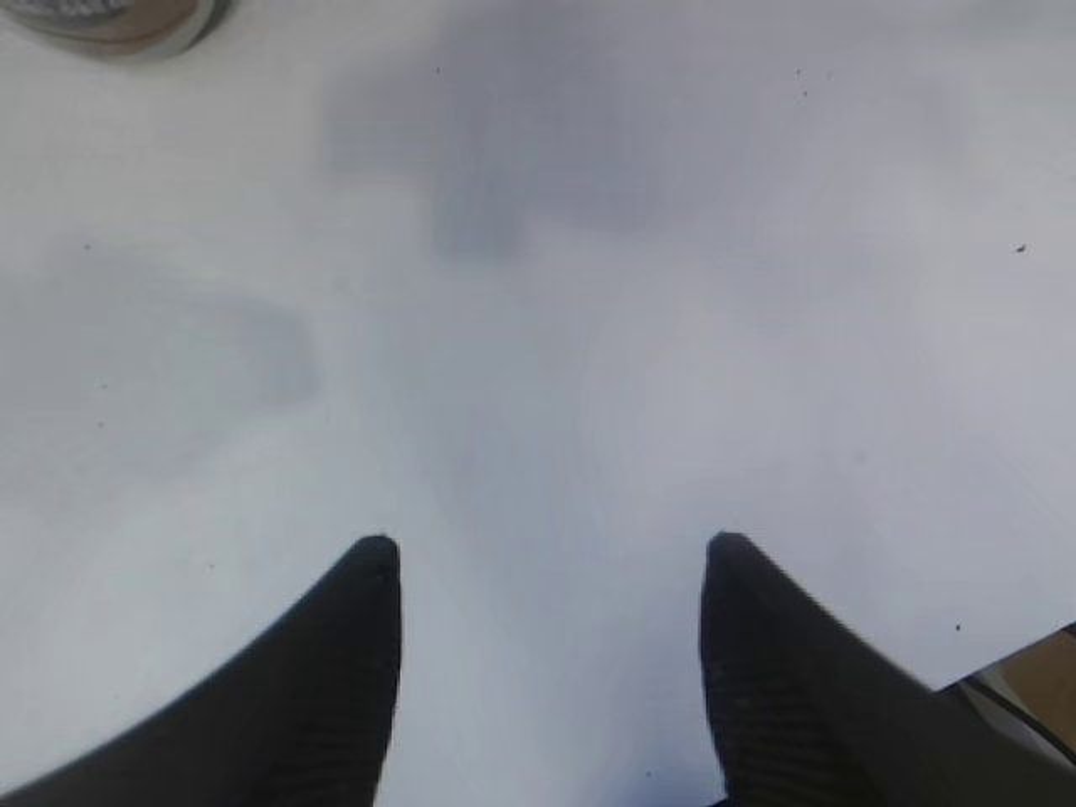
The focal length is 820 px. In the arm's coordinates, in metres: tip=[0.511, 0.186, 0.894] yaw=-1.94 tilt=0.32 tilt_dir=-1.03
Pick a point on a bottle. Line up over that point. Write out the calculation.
Bottle: at (106, 29)
Spot straight below the gripper: (467, 441)
Gap right in the picture ≈ -0.077 m
Gap up in the picture ≈ 0.094 m
Picture right, in the arm's axes = (cos(yaw), sin(yaw)) = (cos(-1.94), sin(-1.94)) = (-0.361, -0.933)
Picture up, in the arm's axes = (-sin(yaw), cos(yaw)) = (0.933, -0.361)
Move = gap right * picture right + gap up * picture up = -0.077 * (-0.361, -0.933) + 0.094 * (0.933, -0.361) = (0.115, 0.038) m
New position = tip + move = (0.511, 0.186) + (0.115, 0.038) = (0.626, 0.224) m
Length of the move = sqrt(0.115^2 + 0.038^2) = 0.121 m
Lined up before moving (within 0.02 m)? 0.121 >= 0.02, so no
